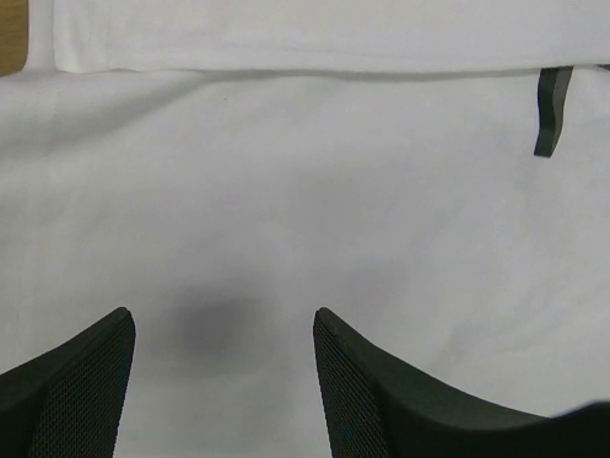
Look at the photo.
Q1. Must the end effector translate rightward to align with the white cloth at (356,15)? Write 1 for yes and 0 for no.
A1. 1

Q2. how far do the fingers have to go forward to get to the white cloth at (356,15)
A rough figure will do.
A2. 11 centimetres

